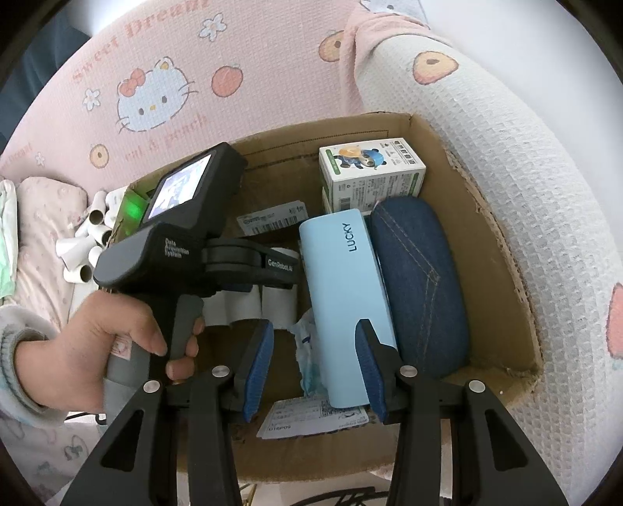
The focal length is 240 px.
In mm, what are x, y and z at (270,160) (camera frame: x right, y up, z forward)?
(-38, 94, 208)

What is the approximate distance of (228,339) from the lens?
0.844ft

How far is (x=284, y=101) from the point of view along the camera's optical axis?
1.358 ft

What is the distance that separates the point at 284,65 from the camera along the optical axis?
0.347m

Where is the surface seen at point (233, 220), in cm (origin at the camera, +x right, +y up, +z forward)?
(-8.8, 4.6, 26.1)

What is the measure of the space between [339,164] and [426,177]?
0.087 m

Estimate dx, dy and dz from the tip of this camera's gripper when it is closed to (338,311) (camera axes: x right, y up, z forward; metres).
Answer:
(0.021, -0.003, 0.055)

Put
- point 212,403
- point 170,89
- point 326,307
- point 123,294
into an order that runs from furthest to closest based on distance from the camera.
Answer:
point 170,89, point 326,307, point 123,294, point 212,403

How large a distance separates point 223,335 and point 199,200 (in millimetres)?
178

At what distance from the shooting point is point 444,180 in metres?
0.179

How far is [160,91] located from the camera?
318 mm

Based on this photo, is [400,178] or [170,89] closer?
[400,178]

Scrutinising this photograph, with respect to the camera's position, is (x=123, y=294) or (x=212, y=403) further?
(x=123, y=294)

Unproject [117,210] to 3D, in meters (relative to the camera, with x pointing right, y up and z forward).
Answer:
(-0.375, 0.097, 0.346)

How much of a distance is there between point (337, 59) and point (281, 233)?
37.1cm

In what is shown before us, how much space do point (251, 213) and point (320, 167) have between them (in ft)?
0.307

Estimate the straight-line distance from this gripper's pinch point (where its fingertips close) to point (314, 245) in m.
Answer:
0.089

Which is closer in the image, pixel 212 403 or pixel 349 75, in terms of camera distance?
pixel 212 403

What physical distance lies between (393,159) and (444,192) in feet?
0.180

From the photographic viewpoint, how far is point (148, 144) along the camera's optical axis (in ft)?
1.333

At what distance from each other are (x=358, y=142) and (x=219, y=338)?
10.24 inches

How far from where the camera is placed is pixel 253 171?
0.213 metres

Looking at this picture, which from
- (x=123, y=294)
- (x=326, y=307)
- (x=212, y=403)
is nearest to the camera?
(x=212, y=403)

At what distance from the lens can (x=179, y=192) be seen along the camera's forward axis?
0.504 feet

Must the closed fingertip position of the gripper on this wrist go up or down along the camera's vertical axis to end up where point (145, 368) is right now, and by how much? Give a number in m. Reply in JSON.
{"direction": "down", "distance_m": 0.026}

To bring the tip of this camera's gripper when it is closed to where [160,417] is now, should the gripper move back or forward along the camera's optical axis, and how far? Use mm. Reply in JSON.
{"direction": "back", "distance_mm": 74}

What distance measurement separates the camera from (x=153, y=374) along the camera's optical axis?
0.107 meters
